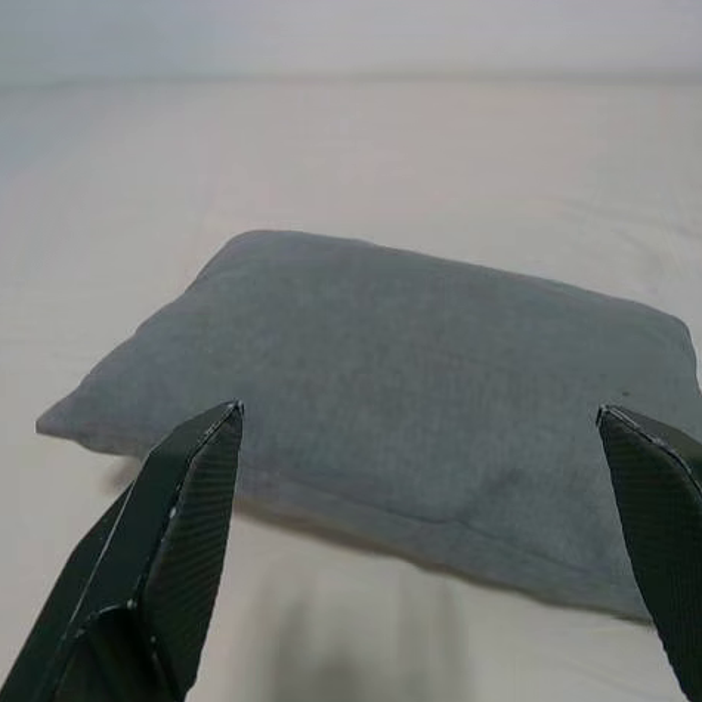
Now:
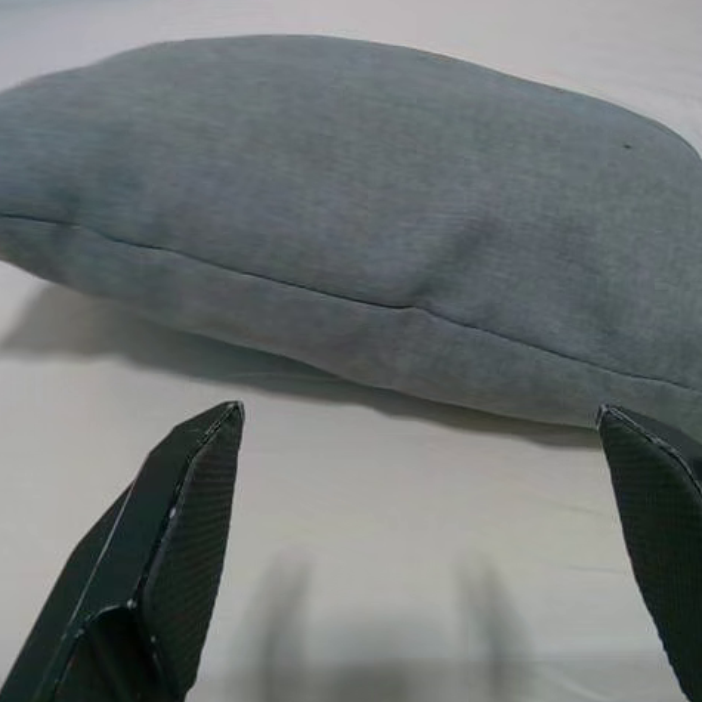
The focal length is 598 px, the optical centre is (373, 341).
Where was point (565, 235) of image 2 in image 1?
[571, 484]
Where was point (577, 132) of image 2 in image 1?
[587, 371]
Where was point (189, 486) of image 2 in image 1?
on the gripper
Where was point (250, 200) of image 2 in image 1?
[339, 446]
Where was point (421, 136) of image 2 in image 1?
[467, 385]
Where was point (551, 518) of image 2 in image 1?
[550, 672]
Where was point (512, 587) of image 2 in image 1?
out of view
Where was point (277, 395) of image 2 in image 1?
[338, 547]
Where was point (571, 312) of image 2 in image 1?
[571, 543]
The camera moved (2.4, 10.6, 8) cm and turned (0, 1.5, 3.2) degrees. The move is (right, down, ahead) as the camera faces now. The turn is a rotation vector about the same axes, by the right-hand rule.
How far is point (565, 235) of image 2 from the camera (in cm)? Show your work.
Match in image 1: (571, 484)
Lens distortion: small
With the camera's turn undone = (571, 484) rotated by (0, -1.5, -3.2) degrees = (561, 472)
Disparity in y = 472 - 235 = 237 px
Pixels from centre = 472 - 341 = 131 px
Depth = (focal length * move down - pixels from centre * move ahead) / disparity = (598 * 10.6 - 131 * 8) / 237 = (6338.8 - 1048) / 237 = 5290.8 / 237 = 22.3 cm
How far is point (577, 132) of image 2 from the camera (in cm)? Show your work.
Match in image 1: (587, 371)
Lens distortion: small
With the camera's turn undone = (587, 371) rotated by (0, -1.5, -3.2) degrees = (571, 359)
Disparity in y = 359 - 132 = 227 px
Pixels from centre = 359 - 341 = 18 px
Depth = (focal length * move down - pixels from centre * move ahead) / disparity = (598 * 10.6 - 18 * 8) / 227 = (6338.8 - 144) / 227 = 6194.8 / 227 = 27.3 cm
